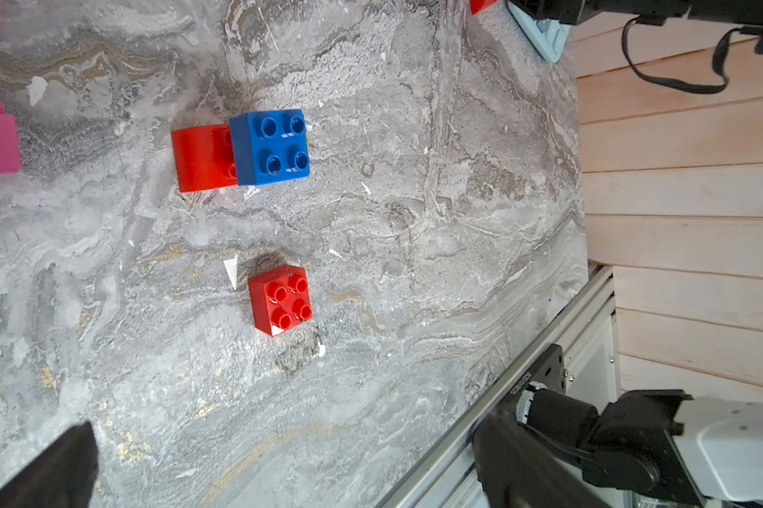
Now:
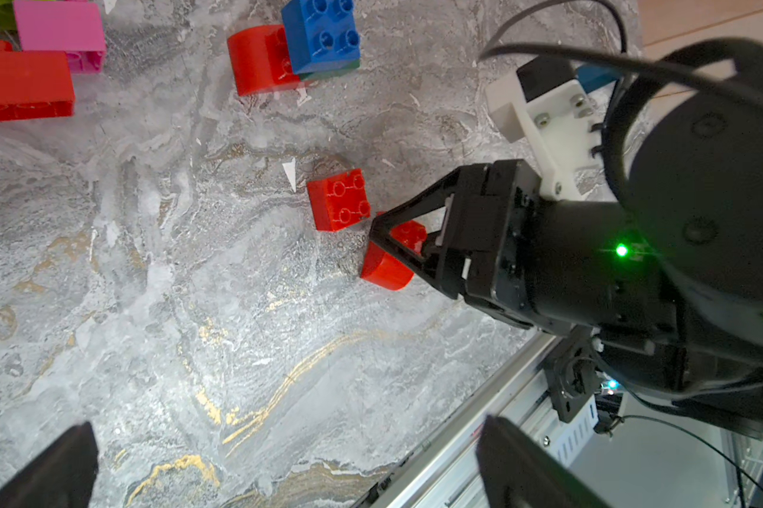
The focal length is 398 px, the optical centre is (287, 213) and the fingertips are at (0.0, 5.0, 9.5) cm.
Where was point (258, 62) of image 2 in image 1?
[203, 161]
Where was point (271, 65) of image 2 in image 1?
[216, 165]
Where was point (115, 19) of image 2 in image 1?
[41, 112]
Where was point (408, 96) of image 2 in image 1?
[360, 184]
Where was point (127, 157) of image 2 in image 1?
[44, 264]
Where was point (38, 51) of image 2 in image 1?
out of view
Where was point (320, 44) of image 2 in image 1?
[267, 167]
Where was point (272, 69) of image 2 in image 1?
[217, 169]
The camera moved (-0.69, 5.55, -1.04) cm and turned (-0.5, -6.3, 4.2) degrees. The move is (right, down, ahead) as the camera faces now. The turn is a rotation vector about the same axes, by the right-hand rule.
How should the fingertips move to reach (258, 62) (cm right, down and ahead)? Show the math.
In image 1: (203, 161)
Lens distortion: small
Corrected for the turn = (203, 161) rotated by (0.5, 6.3, -4.2) degrees = (244, 163)
Shift in y = 163 − 62 = 101 px
Pixels from centre = 163 − 213 = -50 px
Depth = (focal length × move down − pixels from centre × move ahead) ÷ shift = (398 × 5.55 − (-50) × (-1.04)) ÷ 101 = (2208.9 − 52) ÷ 101 = 2156.9 ÷ 101 = 21.4 cm
Right of the camera ≈ -1.6 cm
Down from the camera ≈ -7.6 cm
From the fingertips = (right, down, depth) − fingertips = (-1.6, -7.6, 21.4) − (0.0, 5.0, 9.5) = (-1.6, -12.6, 11.9) cm
Would the fingertips close on that exact spot? no
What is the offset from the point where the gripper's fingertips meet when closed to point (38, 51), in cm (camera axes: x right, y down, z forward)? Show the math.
In image 1: out of view, so can't triangulate
Depth by eye ≈ 16.1 cm
Right of the camera ≈ -10.1 cm
Down from the camera ≈ -6.2 cm
From the fingertips = (right, down, depth) − fingertips = (-10.1, -6.2, 16.1) − (0.0, 5.0, 9.5) = (-10.1, -11.2, 6.6) cm
Would the fingertips close on that exact spot? no
